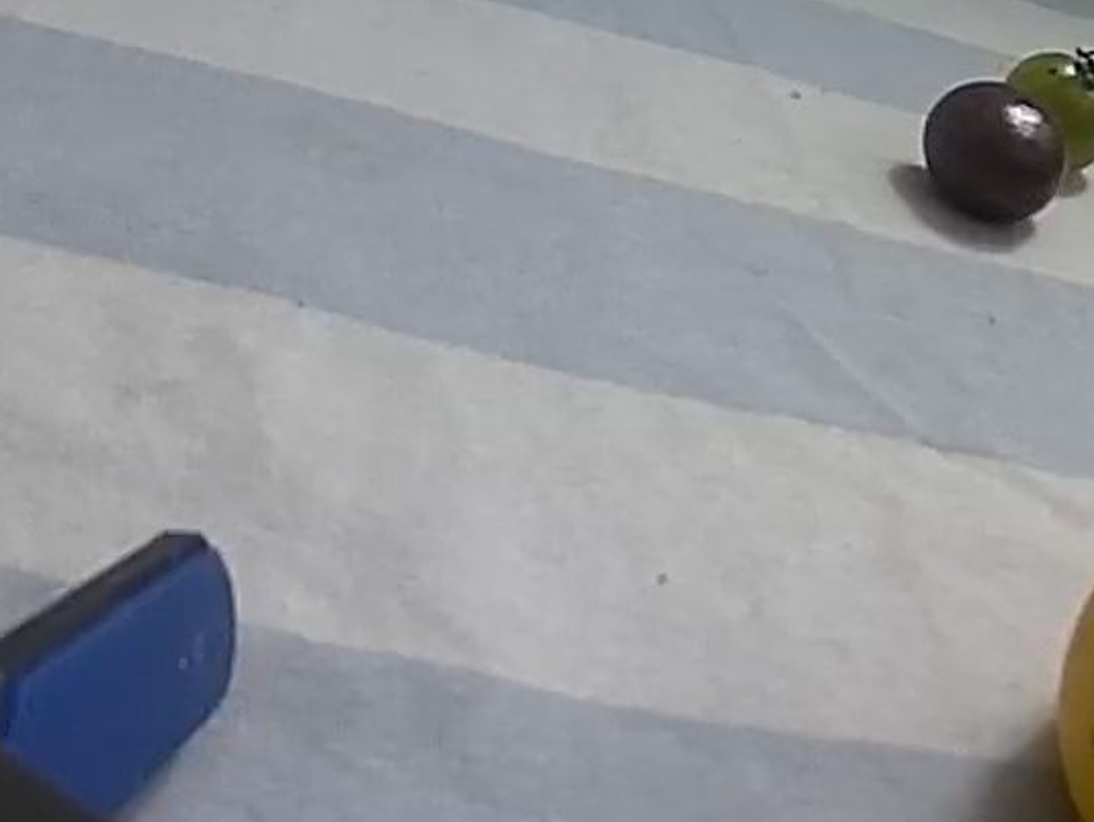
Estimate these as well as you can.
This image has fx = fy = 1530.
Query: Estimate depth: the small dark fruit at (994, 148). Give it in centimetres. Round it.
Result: about 30 centimetres
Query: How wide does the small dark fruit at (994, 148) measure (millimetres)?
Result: about 30 millimetres
